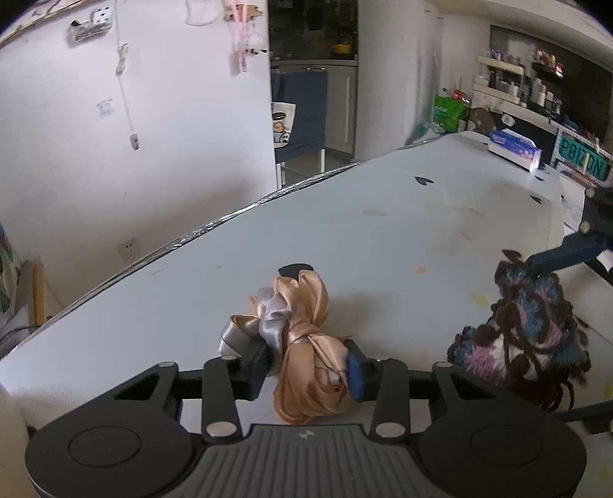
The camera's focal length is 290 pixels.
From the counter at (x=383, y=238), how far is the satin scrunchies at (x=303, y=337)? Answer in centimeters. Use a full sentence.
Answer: A straight line from the counter at (x=383, y=238) to the satin scrunchies at (x=303, y=337) would be 15.2 centimeters long.
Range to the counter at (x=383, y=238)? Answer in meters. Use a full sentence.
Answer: In camera coordinates, the counter at (x=383, y=238) has a depth of 0.257 meters.
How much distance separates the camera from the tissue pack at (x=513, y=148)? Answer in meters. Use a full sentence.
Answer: The depth of the tissue pack at (x=513, y=148) is 0.452 meters.
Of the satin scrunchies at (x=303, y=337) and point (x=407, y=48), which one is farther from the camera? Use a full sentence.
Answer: Between point (x=407, y=48) and the satin scrunchies at (x=303, y=337), the greater distance from the camera belongs to point (x=407, y=48).
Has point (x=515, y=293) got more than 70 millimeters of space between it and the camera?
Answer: Yep
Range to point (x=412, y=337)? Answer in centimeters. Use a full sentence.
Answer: Seen from the camera, point (x=412, y=337) lies at a depth of 17.7 centimeters.
